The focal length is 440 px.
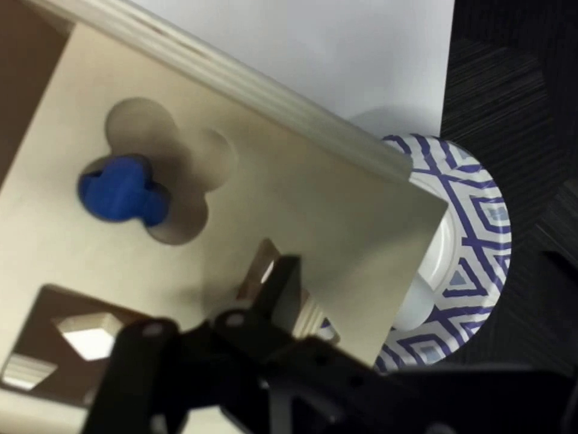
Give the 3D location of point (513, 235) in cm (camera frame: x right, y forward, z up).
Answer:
(70.5, 132.9, -5.8)

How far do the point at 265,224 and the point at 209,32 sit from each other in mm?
147

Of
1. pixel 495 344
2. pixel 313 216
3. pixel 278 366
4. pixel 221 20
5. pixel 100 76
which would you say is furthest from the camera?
pixel 495 344

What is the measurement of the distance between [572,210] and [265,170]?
59.54 inches

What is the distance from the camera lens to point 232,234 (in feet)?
0.516

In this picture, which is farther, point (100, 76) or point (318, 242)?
point (318, 242)

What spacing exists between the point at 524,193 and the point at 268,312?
4.602 ft

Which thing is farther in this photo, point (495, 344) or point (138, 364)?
point (495, 344)

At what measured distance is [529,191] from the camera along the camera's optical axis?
1.312 metres

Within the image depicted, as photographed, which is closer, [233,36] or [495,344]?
[233,36]

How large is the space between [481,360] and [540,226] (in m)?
0.469

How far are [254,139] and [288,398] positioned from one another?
0.089 m

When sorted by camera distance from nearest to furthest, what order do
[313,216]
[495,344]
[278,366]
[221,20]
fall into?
[278,366], [313,216], [221,20], [495,344]

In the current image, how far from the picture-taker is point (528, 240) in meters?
1.341

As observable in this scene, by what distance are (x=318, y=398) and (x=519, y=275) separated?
4.842ft

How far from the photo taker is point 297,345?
9.5cm

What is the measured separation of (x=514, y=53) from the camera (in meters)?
1.225

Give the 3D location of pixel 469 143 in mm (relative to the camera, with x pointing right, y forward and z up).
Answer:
(528, 1248, 214)

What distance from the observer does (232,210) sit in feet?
0.511

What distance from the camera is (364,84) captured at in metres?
0.280

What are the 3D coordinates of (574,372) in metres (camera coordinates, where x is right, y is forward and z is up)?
(0.997, 1.459, -0.545)

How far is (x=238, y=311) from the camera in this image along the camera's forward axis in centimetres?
11.6

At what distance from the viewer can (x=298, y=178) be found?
0.160 m
